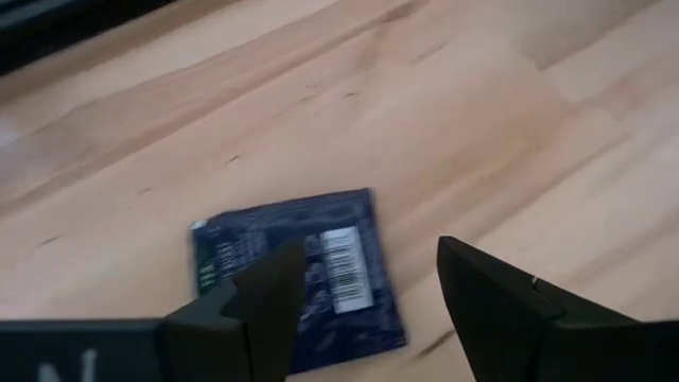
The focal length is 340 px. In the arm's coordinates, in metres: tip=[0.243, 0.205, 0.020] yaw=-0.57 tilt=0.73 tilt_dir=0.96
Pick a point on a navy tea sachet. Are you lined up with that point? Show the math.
Navy tea sachet: pixel (316, 287)
Spot straight below the gripper: (366, 266)
Gap right in the picture ≈ -0.019 m
Gap up in the picture ≈ -0.007 m
Picture right, in the arm's axes = (cos(yaw), sin(yaw)) = (cos(-0.57), sin(-0.57)) = (0.842, -0.540)
Picture up, in the arm's axes = (-sin(yaw), cos(yaw)) = (0.540, 0.842)
Move = gap right × picture right + gap up × picture up = -0.019 × (0.842, -0.540) + (-0.007) × (0.540, 0.842) = (-0.020, 0.004) m
New position = tip + move = (0.243, 0.205) + (-0.020, 0.004) = (0.223, 0.209) m
Length of the move = √((-0.020)² + 0.004²) = 0.02040 m
Lined up (within 0.02 m)? 0.02040 ≥ 0.02, so no
